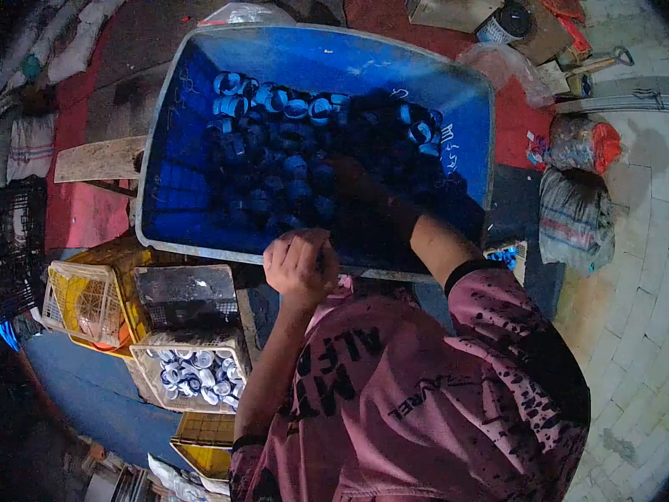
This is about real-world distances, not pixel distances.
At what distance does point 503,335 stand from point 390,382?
121mm

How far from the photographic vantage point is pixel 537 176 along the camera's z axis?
1.324 meters

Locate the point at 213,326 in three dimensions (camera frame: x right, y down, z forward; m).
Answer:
(-0.467, 0.289, 0.882)

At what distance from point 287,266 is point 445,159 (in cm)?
45.1

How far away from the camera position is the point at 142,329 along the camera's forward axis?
843mm

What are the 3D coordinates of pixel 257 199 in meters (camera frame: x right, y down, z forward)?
(-0.170, -0.114, 0.545)

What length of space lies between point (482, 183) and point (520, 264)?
133.9cm

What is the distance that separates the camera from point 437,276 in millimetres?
367

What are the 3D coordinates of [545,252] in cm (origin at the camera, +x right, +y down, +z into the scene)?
(145.5, 0.5, 133.4)

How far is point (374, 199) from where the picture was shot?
564 millimetres

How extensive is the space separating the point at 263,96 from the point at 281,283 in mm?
466

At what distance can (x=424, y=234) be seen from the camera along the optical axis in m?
0.375

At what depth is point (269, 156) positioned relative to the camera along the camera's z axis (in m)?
0.540

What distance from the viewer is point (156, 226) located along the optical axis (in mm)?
436

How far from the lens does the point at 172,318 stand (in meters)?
0.865

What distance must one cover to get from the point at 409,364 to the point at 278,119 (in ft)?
1.876

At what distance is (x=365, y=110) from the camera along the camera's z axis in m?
0.571
